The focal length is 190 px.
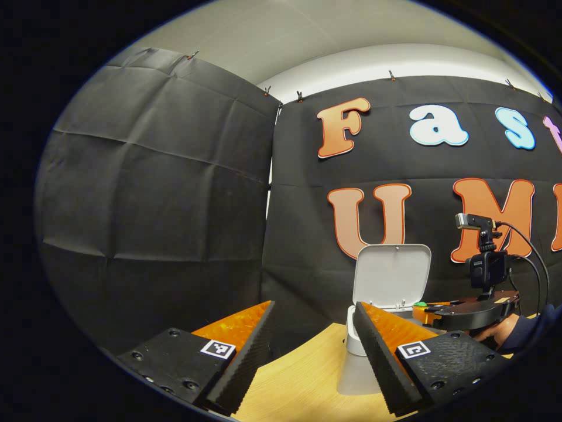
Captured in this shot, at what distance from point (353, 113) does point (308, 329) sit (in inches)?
48.37

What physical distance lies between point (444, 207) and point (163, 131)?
1064 mm

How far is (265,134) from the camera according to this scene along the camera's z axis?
3.201 ft

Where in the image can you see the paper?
(420, 303)

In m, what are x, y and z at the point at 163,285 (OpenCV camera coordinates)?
(-0.437, 0.293, 0.531)

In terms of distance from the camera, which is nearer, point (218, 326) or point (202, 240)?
point (218, 326)

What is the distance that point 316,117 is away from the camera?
911 mm

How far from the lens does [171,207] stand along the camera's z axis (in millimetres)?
592

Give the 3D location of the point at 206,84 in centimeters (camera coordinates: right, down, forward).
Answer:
(-40.0, -69.3, 66.6)

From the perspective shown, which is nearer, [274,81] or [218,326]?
[218,326]

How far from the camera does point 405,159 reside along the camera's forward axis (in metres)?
0.573

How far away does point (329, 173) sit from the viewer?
801 mm

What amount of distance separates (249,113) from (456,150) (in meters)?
0.998

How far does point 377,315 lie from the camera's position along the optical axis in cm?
10.7

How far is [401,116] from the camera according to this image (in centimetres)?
59.4

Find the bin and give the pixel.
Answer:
[356,375]

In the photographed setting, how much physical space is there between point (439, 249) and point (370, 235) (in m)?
0.276

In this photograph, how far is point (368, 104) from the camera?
27.79 inches

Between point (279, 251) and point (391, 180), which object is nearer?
point (391, 180)

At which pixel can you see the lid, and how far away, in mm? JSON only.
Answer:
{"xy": [391, 275], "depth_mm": 409}
